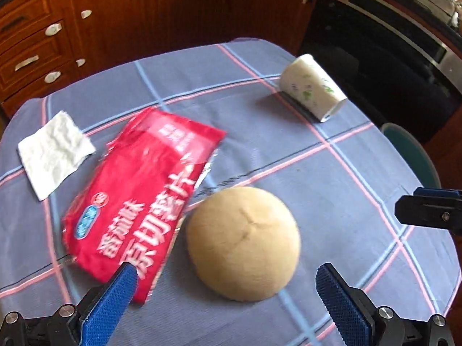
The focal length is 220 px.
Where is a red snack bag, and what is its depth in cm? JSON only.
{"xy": [140, 200], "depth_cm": 18.2}
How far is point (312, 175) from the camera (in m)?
0.236
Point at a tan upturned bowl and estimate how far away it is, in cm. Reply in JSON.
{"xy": [244, 240], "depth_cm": 15.6}
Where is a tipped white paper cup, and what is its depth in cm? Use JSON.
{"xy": [310, 87], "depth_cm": 24.6}
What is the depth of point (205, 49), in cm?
34.7
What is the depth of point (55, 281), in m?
0.152
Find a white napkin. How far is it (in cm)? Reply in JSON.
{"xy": [54, 152], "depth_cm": 20.8}
